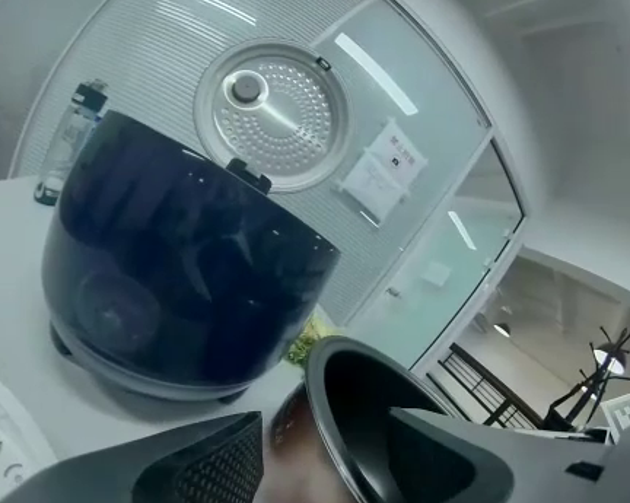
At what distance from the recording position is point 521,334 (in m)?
3.451

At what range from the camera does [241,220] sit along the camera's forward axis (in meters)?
0.121

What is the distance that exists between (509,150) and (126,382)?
2.260m

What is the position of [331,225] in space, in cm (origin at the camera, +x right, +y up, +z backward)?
(8.7, 14.0, -118.3)

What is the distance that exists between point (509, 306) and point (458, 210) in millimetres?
3441

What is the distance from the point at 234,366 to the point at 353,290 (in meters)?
1.229

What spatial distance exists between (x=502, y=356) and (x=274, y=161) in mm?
5768

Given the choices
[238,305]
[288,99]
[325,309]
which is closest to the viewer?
[238,305]

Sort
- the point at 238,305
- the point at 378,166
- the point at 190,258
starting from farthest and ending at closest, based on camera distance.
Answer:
the point at 378,166, the point at 238,305, the point at 190,258

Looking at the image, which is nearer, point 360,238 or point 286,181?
point 286,181

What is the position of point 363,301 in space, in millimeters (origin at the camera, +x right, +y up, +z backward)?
(313, -311, -1359)

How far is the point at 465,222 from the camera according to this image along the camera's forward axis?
6.381ft

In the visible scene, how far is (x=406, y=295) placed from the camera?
6.755 feet

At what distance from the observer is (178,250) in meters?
0.110

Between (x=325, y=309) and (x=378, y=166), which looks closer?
(x=378, y=166)

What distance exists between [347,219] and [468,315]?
1.452 m

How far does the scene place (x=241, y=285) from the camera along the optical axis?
132 mm

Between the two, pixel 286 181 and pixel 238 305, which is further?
pixel 286 181

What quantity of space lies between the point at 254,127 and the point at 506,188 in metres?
2.141

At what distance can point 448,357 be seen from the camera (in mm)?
1996

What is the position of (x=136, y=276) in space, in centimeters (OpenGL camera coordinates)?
(-9.7, -0.9, -10.3)

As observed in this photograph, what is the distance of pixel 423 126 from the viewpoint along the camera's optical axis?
1172 millimetres

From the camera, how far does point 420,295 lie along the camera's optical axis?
6.444 ft
